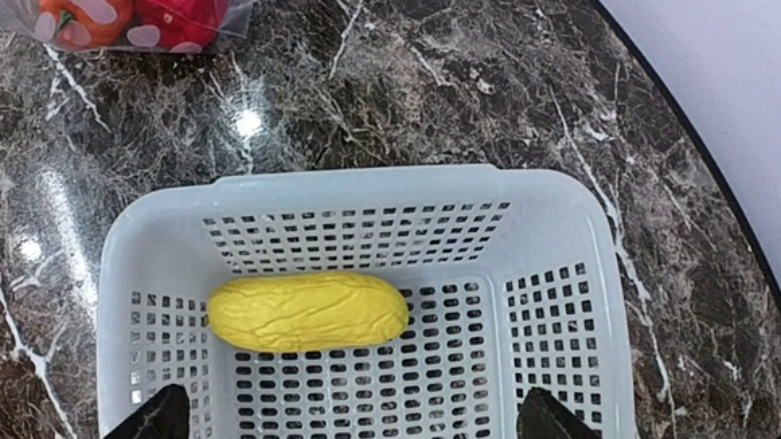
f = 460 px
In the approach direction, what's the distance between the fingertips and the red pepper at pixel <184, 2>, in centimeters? 26.8 cm.
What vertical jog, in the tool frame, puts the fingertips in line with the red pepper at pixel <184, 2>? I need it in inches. 3.0 in up.
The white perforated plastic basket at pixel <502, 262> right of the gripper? Yep.
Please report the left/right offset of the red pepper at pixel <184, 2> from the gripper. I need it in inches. 4.9 in to the left.
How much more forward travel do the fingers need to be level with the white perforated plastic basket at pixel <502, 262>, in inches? 7.0 in.
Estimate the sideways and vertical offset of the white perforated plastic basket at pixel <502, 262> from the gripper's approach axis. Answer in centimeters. 9.7 cm to the right, 8.4 cm down.
